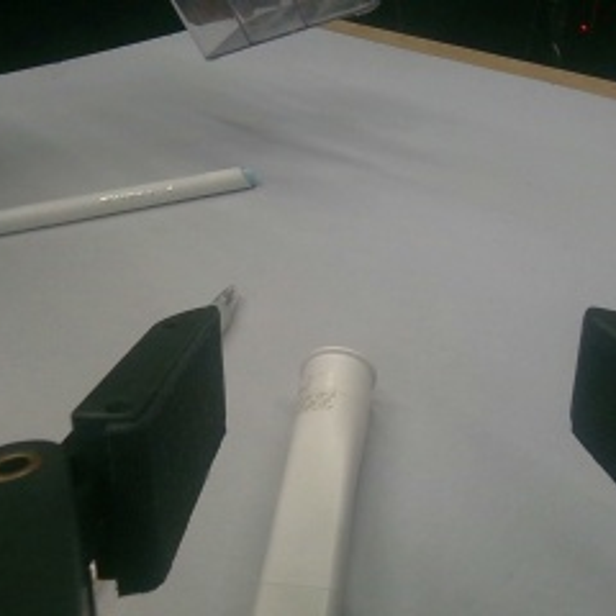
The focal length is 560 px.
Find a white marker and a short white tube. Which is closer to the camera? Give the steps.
White marker: pixel (75, 209), depth ≈ 30.5 cm
Short white tube: pixel (309, 530), depth ≈ 14.3 cm
Depths: 14.3 < 30.5
Closer to the camera: short white tube
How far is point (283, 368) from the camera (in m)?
0.217
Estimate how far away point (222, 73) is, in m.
0.503
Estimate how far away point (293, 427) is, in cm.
17.0
